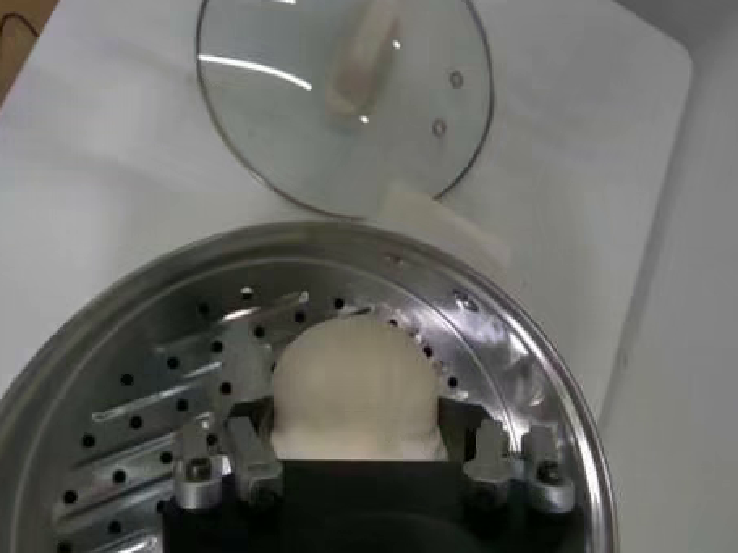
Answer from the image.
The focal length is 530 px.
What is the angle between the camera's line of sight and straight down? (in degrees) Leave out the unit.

19

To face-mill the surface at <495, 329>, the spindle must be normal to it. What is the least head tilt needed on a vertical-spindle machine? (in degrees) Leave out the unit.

84

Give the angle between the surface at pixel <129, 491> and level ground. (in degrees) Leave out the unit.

2

